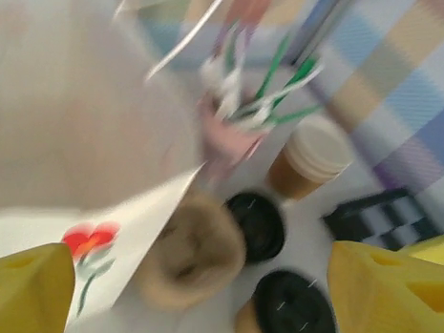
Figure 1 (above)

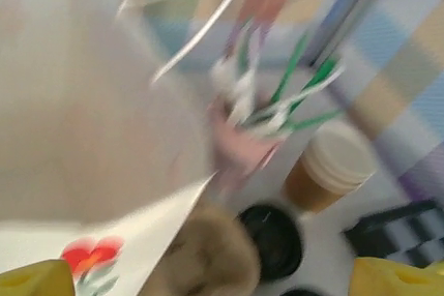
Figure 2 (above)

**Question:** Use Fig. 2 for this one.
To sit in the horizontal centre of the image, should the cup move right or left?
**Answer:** Left

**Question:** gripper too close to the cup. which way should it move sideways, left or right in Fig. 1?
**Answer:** Left

